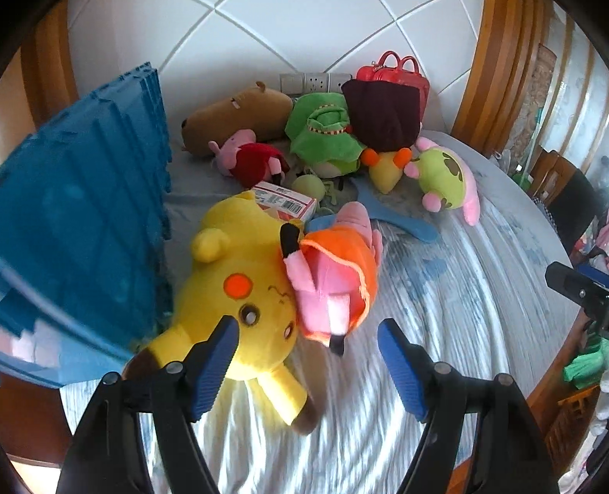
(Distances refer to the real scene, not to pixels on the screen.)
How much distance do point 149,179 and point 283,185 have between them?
0.891 feet

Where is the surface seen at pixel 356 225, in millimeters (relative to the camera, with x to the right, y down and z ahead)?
(66, -27, 299)

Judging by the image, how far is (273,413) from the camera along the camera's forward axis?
23.6cm

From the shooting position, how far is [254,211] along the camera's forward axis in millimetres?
284

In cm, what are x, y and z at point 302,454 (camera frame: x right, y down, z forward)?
(-0.3, 24.8, 20.5)

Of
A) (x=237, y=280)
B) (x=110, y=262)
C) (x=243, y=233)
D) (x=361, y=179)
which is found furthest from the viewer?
(x=361, y=179)

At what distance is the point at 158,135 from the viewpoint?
1.114 ft

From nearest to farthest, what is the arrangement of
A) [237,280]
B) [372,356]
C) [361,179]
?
[237,280] < [372,356] < [361,179]

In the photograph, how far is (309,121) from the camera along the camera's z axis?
46.3 centimetres

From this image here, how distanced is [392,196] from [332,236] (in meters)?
0.336

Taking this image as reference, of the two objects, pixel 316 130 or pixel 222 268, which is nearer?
pixel 222 268

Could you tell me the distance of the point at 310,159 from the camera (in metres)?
0.448

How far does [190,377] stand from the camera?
6.3 cm

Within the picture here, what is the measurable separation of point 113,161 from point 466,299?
0.524m

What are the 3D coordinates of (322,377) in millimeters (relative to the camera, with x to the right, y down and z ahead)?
(23, 167, 272)

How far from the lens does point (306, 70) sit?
0.615 metres

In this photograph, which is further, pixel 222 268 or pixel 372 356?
pixel 372 356

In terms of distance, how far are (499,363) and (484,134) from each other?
1.165m

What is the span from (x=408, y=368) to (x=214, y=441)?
28.0cm

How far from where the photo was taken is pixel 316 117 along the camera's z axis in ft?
1.521

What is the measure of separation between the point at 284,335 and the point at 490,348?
34.6cm

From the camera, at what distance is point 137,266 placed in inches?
7.04

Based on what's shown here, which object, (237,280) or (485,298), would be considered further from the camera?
(485,298)
